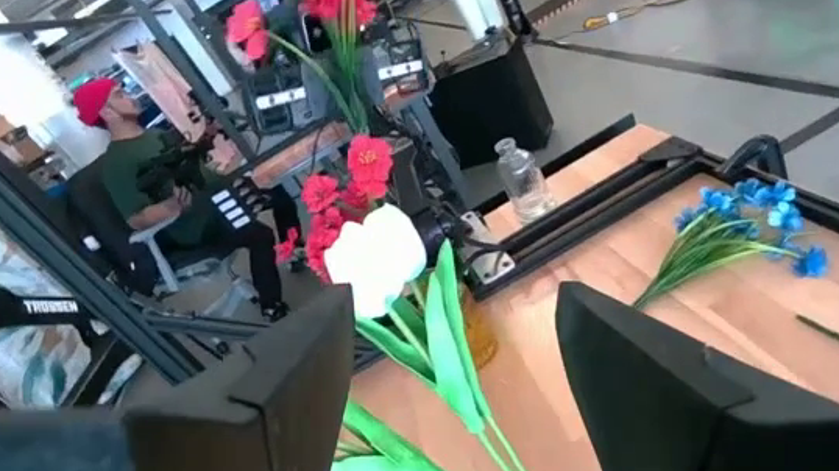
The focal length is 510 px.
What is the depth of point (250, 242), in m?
2.414
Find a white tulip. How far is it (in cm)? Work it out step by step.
Pixel: (376, 256)
Edge pixels: (351, 221), (400, 292)
Size in the image = sqrt((400 - 351)^2 + (292 - 221)^2) = 86 px
True size: about 4.7 cm
Distance = focal length * true size / size in the image = 510 * 4.7 / 86 = 27.9 cm
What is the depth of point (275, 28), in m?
0.448
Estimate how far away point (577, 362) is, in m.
0.093
